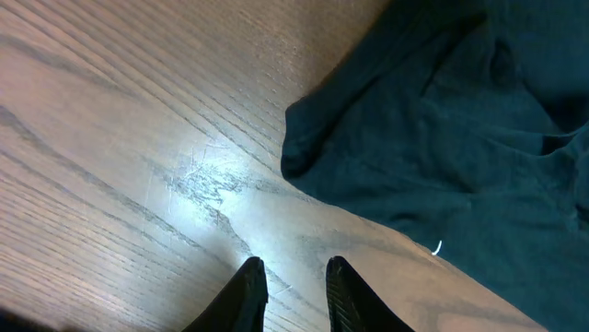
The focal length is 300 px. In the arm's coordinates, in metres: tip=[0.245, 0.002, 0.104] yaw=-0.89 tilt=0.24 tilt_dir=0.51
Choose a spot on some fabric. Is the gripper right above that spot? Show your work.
Fabric: at (436, 141)
Where the gripper would land: (288, 178)
Error right in the image ~ 0.101 m
Error up in the image ~ 0.028 m
Image right, in the arm's axes = (cos(yaw), sin(yaw)) = (cos(-0.89), sin(-0.89)) = (0.629, -0.777)
Image up, in the arm's axes = (-sin(yaw), cos(yaw)) = (0.777, 0.629)
Move = error right * image right + error up * image up = 0.101 * (0.629, -0.777) + 0.028 * (0.777, 0.629) = (0.085, -0.061) m
Goal = tip + move = (0.245, 0.002) + (0.085, -0.061) = (0.330, -0.059) m
Distance to move = sqrt(0.085**2 + (-0.061)**2) = 0.105 m
Lined up (within 0.02 m)? 0.105 >= 0.02, so no
